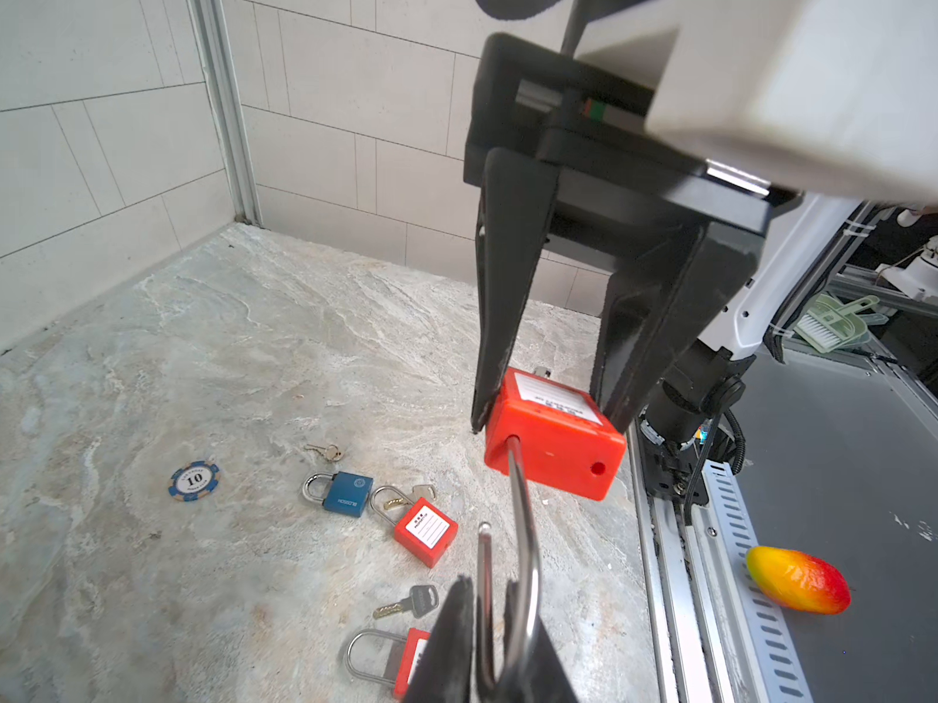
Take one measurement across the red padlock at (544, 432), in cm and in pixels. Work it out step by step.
Actual size ≈ 4.0 cm
Opposite edges: (490, 415), (622, 458)
Size in the image = √((622 − 490)² + (458 − 415)²) = 139 px
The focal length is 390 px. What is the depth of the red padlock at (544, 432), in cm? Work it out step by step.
Depth = focal length × actual size ÷ size in the image = 390 × 4.0 ÷ 139 = 11.2 cm
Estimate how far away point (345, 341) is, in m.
0.55
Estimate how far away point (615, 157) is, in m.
0.11
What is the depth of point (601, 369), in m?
0.15
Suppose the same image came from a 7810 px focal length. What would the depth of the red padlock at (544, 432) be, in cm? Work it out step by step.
Depth = focal length × actual size ÷ size in the image = 7810 × 4.0 ÷ 139 = 224.7 cm
